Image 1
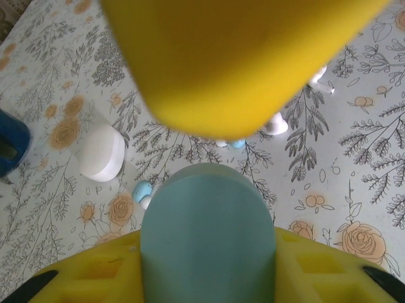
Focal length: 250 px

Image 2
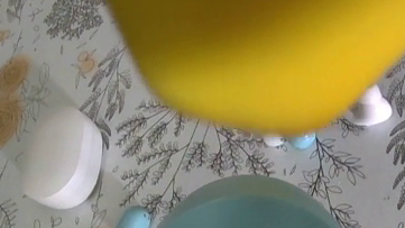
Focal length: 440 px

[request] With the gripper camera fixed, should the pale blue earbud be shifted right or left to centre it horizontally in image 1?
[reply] right
